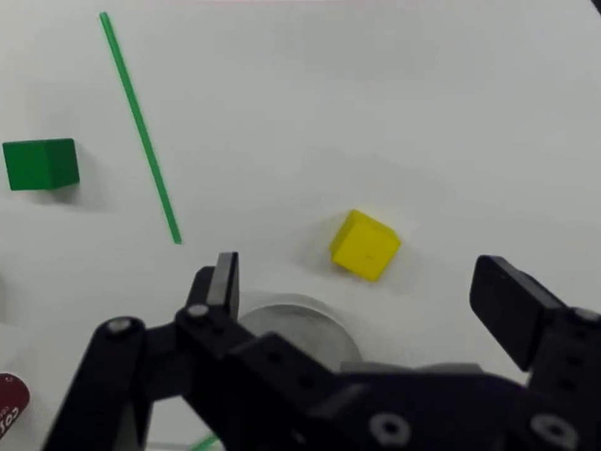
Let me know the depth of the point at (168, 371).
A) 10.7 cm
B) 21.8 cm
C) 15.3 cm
A)
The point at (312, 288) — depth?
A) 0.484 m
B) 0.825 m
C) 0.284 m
A)
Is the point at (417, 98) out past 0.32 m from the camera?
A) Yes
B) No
A)
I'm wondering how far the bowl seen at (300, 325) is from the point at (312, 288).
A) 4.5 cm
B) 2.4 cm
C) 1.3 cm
A)
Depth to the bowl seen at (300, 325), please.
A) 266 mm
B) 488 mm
B)
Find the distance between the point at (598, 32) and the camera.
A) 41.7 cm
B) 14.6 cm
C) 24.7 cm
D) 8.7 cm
A)
